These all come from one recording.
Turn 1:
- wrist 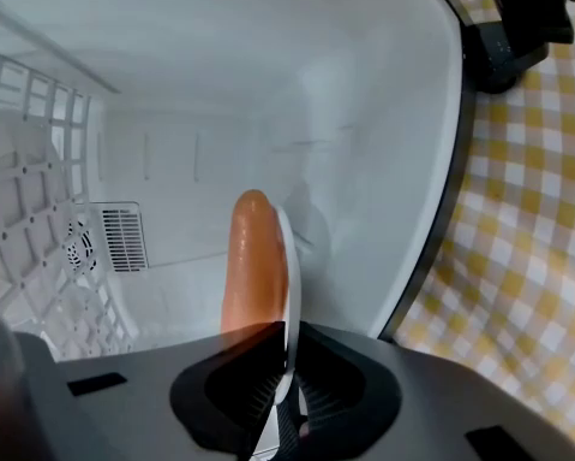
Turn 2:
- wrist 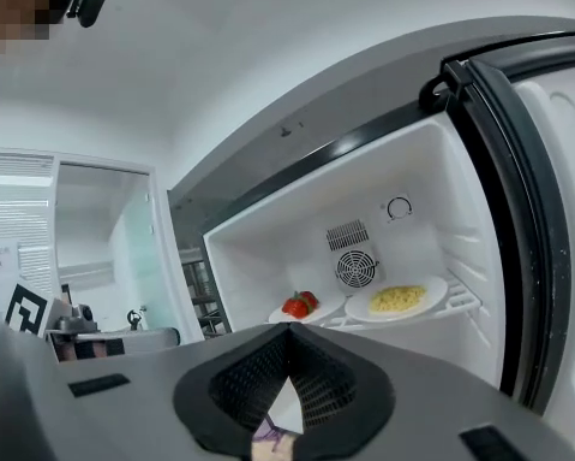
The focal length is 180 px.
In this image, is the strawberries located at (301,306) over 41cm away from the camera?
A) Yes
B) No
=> B) No
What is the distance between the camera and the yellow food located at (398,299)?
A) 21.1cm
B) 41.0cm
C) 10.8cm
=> A) 21.1cm
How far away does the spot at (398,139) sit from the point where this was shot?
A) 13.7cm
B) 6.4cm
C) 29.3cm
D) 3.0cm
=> A) 13.7cm
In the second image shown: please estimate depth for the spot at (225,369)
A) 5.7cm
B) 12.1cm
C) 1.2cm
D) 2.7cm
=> A) 5.7cm
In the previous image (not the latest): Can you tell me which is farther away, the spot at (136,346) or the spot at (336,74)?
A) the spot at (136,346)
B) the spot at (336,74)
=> A) the spot at (136,346)
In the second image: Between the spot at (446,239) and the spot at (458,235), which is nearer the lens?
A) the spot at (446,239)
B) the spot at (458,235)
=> B) the spot at (458,235)
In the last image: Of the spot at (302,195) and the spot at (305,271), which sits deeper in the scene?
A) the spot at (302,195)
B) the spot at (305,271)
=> B) the spot at (305,271)
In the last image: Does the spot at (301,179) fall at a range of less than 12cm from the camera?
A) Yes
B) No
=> B) No
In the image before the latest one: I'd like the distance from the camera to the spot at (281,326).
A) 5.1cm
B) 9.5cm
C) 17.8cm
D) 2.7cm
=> B) 9.5cm
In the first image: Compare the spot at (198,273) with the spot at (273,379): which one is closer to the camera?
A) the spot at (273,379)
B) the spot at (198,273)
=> A) the spot at (273,379)
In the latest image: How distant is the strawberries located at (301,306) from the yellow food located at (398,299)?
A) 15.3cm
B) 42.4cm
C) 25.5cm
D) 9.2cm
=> A) 15.3cm
